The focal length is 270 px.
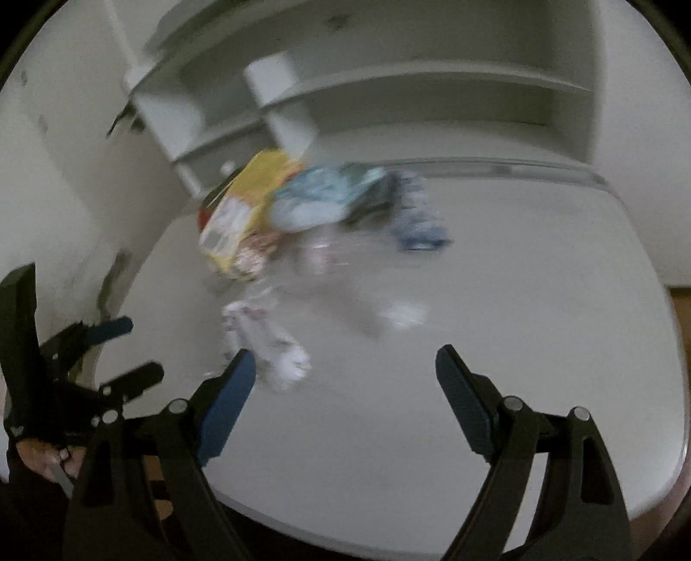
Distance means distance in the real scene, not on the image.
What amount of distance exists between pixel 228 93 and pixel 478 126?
1.613 feet

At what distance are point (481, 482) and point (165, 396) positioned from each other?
30.8 centimetres

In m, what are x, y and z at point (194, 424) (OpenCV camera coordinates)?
(-0.046, 0.043, 0.063)

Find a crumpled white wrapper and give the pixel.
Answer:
(268, 341)

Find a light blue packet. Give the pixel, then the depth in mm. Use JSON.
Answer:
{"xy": [328, 194], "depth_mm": 216}

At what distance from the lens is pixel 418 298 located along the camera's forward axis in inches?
8.43

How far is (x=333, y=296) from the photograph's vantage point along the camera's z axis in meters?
0.24

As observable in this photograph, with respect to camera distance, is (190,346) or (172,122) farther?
(172,122)

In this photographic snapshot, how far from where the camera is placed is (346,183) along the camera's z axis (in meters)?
0.24

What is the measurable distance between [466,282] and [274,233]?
0.558ft

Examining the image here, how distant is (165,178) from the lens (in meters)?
0.74

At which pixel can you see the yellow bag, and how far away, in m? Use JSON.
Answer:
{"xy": [242, 212], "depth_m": 0.209}

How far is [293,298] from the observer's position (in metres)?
0.25

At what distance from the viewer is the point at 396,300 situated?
0.22m

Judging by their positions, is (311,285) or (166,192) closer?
(311,285)

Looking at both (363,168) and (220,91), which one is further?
(220,91)

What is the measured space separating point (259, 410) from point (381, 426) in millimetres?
102

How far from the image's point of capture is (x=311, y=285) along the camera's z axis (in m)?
0.26

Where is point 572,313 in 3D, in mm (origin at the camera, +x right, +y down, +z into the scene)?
(187, 25, 160)

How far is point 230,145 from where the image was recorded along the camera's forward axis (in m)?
0.39

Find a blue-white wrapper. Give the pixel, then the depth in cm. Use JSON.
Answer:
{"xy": [419, 220], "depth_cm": 21.5}
